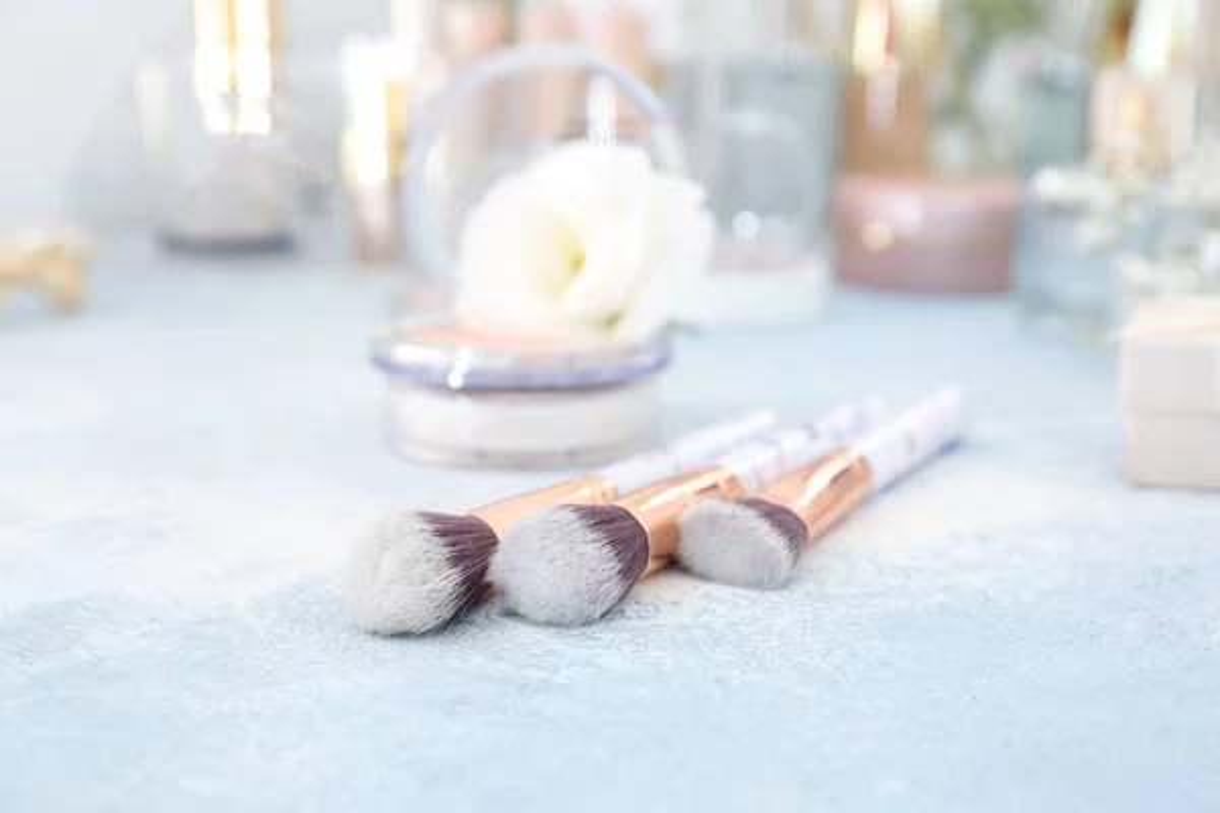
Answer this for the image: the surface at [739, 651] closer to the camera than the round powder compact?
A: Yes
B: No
A: Yes
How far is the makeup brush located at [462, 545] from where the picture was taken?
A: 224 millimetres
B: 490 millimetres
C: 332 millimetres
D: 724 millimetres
B: 490 millimetres
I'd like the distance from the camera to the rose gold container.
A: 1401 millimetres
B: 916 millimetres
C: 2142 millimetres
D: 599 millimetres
B: 916 millimetres
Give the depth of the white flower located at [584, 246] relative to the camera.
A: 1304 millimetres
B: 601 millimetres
B: 601 millimetres
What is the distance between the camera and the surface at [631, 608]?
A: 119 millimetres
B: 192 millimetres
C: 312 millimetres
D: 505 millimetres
D: 505 millimetres
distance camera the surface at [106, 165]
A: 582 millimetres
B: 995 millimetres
B: 995 millimetres
